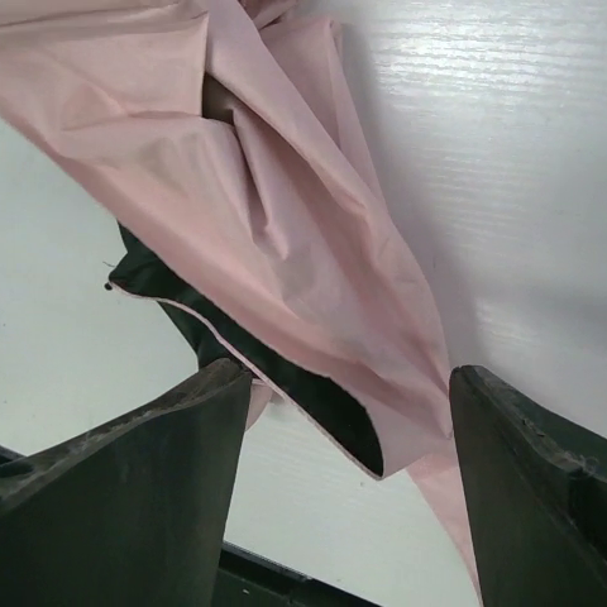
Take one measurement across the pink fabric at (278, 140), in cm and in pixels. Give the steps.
Real size ≈ 9.0 cm
Opposite edges: (169, 264), (342, 69)
Size in the image = √((342 − 169)² + (264 − 69)²) = 261 px
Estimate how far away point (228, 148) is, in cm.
16.2
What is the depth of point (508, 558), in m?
0.10
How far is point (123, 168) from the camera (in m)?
0.17
